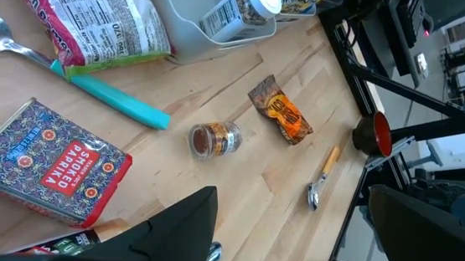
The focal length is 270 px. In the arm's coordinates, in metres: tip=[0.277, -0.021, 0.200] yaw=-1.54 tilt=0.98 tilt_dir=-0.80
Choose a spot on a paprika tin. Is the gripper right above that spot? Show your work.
Paprika tin: at (58, 166)
Spot straight below the gripper: (109, 207)
Gap right in the image ~ -0.050 m
Gap up in the image ~ 0.027 m
Image right, in the arm's axes = (cos(yaw), sin(yaw)) = (cos(-1.54), sin(-1.54)) = (0.031, -1.000)
Image up, in the arm's axes = (-sin(yaw), cos(yaw)) = (1.000, 0.031)
Move = gap right * image right + gap up * image up = -0.050 * (0.031, -1.000) + 0.027 * (1.000, 0.031) = (0.025, 0.051) m
New position = tip + move = (0.277, -0.021) + (0.025, 0.051) = (0.302, 0.030) m
Length of the move = sqrt(0.025**2 + 0.051**2) = 0.057 m
Lined up (within 0.02 m)? 0.057 >= 0.02, so no
